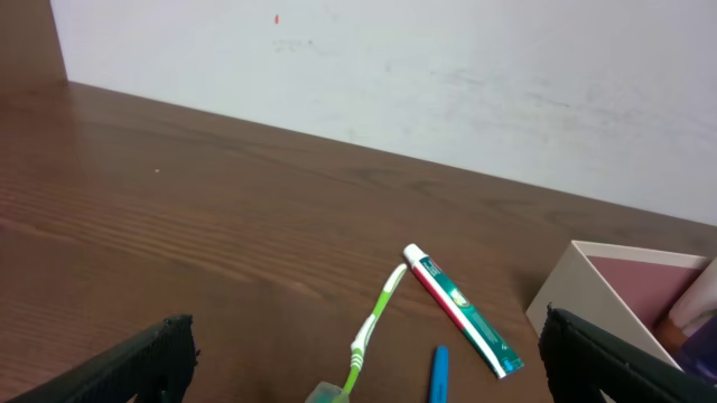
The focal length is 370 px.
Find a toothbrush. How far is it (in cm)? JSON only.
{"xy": [360, 343], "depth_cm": 27.9}
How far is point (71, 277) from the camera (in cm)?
28.8
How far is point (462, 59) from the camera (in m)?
0.538
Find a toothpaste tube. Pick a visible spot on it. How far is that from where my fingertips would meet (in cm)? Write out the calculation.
Where the fingertips would meet: at (357, 331), depth ≈ 9.5 cm
Toothpaste tube: at (504, 362), depth ≈ 28.9 cm
Ahead = object depth - fingertip depth = 28.9 - 9.5 = 19.4 cm
Right of the fingertips ≈ 11.5 cm
Down from the fingertips ≈ 9.4 cm
Total distance = sqrt(ahead^2 + right^2 + down^2) = sqrt(19.4^2 + 11.5^2 + 9.4^2) = 24.4 cm
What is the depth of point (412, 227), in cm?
44.2
